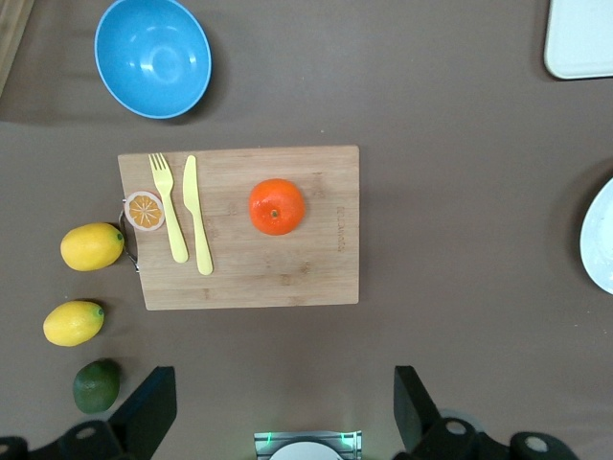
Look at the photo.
distance from camera to the spot at (241, 263) - 55 centimetres
the spot at (510, 405) distance to camera - 65 centimetres
closer to camera (the spot at (228, 295) vs the spot at (548, 439)) - The spot at (548, 439)
Euclidean distance the spot at (520, 310) to the spot at (516, 443) - 58 centimetres
the spot at (516, 443) camera distance - 10 centimetres
